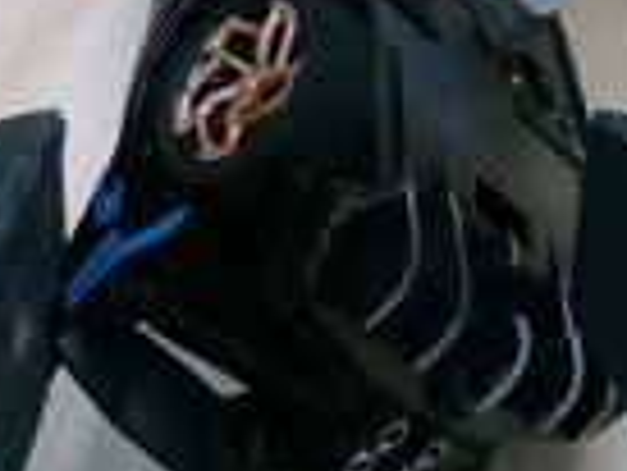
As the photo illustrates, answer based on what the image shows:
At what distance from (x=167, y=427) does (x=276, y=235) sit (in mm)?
20

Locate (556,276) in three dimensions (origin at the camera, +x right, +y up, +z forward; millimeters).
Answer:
(23, -4, 100)

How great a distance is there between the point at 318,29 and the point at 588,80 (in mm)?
96

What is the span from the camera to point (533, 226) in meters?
0.098

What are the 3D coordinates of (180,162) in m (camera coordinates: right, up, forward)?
(-0.011, 0.006, 0.081)

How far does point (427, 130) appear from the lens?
0.288 ft

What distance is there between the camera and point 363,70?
82 millimetres

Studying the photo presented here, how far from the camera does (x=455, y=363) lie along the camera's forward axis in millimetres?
89

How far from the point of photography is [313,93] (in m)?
0.078

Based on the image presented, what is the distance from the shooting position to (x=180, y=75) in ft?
0.282

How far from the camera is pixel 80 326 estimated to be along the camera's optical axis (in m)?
0.087

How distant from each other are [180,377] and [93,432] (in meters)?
0.069

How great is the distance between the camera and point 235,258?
8.3 cm

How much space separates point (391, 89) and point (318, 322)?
0.021 m

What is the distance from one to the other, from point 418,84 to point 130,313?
0.106 ft

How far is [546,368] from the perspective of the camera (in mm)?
97

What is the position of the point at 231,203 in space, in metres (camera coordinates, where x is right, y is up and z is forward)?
(-0.007, 0.003, 0.080)
